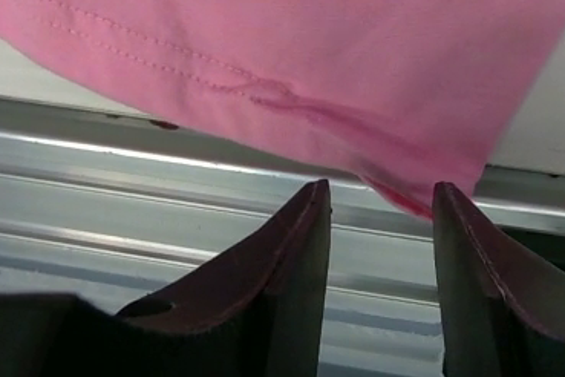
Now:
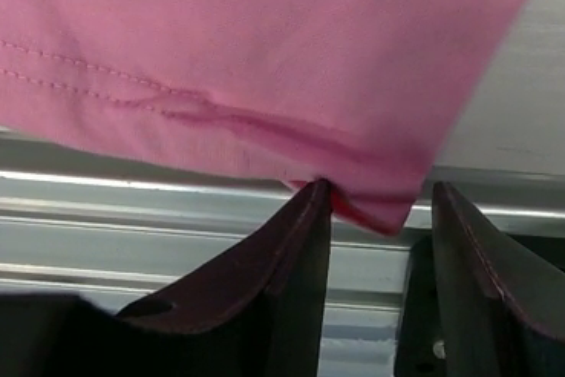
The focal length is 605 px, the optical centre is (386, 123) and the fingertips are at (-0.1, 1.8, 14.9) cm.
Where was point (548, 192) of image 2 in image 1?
out of view
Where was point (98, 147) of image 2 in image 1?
[195, 126]
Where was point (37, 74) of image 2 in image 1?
[152, 58]
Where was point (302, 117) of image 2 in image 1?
[369, 110]
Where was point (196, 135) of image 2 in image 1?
[277, 121]
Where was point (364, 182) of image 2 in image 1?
[422, 175]
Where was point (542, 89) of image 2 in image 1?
out of view
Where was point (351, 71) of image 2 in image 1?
[416, 69]
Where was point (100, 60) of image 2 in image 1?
[203, 49]
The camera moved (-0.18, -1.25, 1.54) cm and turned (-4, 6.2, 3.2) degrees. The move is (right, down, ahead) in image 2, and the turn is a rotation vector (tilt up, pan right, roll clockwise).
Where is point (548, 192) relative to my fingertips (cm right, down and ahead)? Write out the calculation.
Match in image 1: out of view, so can't triangulate
Depth by eye ≈ 16.1 cm
Right of the camera = (x − centre x) × depth / focal length = (548 − 386) × 16.1 / 605 = 4.3 cm
Down from the camera = (y − centre y) × depth / focal length = (192 − 123) × 16.1 / 605 = 1.8 cm
Offset = (right, down, depth) − fingertips = (4.3, 1.8, 16.1) − (-0.1, 1.8, 14.9) = (4.4, 0.0, 1.2) cm
Between the fingers? maybe
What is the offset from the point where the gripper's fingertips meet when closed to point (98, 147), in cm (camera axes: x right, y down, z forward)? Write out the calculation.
Match in image 1: (195, 126)
Lens distortion: small
Corrected for the turn = (195, 126) rotated by (4, -6.2, -3.2) degrees = (119, 96)
Parallax in y = 96 − 147 = -51 px
Pixels from centre = 96 − 123 = -27 px
Depth = (focal length × move down − pixels from centre × move ahead) / parallax = (605 × (-1.25) − (-27) × 1.54) / (-51) = (-756.25 − (-41.58)) / (-51) = -714.67 / (-51) = 14.0 cm
Right of the camera = (x − centre x) × depth / focal length = (98 − 386) × 14.0 / 605 = -6.7 cm
Down from the camera = (y − centre y) × depth / focal length = (147 − 123) × 14.0 / 605 = 0.6 cm
Offset = (right, down, depth) − fingertips = (-6.7, 0.6, 14.0) − (-0.1, 1.8, 14.9) = (-6.6, -1.2, -0.9) cm
Between the fingers? no
